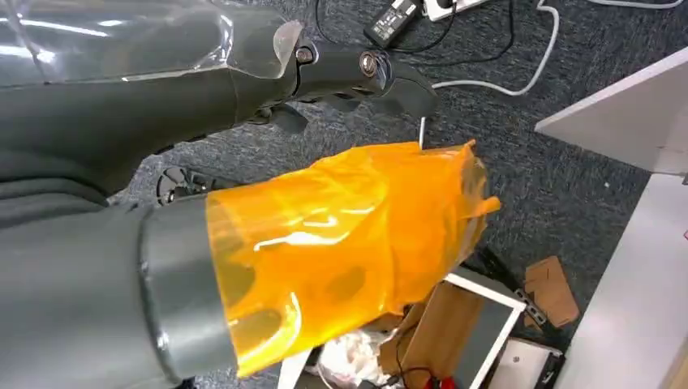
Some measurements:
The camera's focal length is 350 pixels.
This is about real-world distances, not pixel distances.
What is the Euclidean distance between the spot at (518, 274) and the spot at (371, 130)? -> 39.1cm
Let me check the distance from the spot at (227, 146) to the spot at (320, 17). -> 28.1cm
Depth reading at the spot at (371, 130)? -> 63.4cm
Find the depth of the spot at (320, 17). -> 61.1cm
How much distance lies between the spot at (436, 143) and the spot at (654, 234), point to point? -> 40.3cm
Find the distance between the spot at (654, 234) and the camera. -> 60.2cm
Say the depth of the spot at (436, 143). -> 63.6cm
